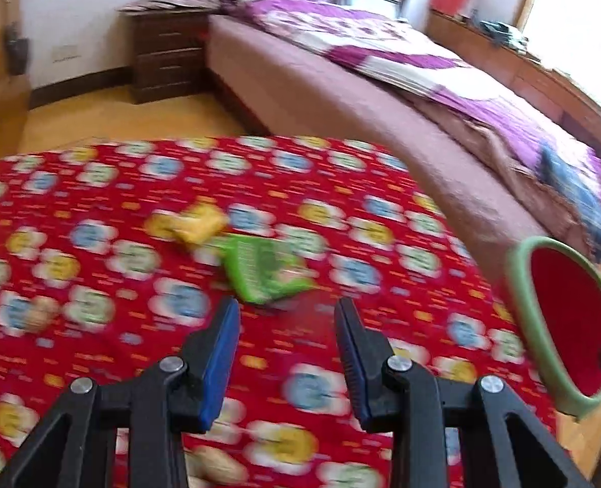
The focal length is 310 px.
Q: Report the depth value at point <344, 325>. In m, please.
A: Approximately 0.103 m.
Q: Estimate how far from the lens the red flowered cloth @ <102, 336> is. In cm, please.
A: Roughly 18.2 cm.
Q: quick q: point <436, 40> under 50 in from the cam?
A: No.
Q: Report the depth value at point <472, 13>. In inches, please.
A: Estimated at 88.8 in.
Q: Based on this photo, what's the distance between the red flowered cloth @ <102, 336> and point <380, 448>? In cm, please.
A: That's roughly 20.5 cm.
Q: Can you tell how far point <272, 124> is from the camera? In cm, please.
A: Roughly 113.3 cm.
